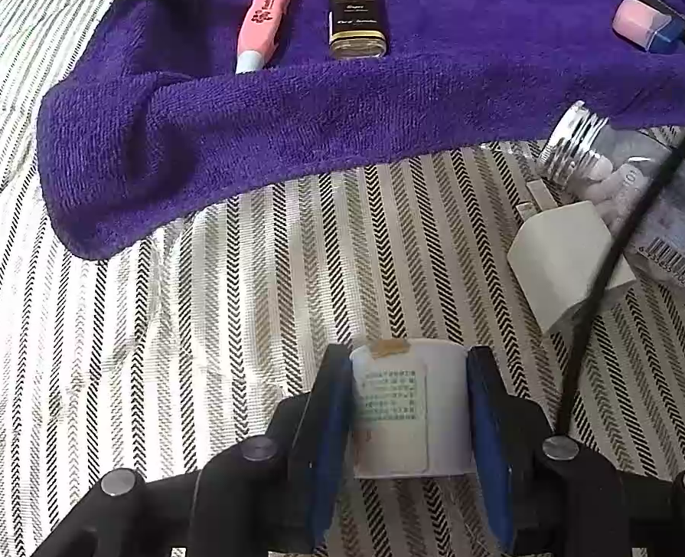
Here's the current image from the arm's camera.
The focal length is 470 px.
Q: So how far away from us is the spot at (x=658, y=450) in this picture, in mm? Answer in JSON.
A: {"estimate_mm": 112}
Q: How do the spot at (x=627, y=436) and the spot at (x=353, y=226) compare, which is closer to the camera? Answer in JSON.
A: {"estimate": "spot at (x=627, y=436)"}
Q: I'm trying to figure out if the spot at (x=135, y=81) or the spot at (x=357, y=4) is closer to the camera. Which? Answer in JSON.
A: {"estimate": "spot at (x=135, y=81)"}
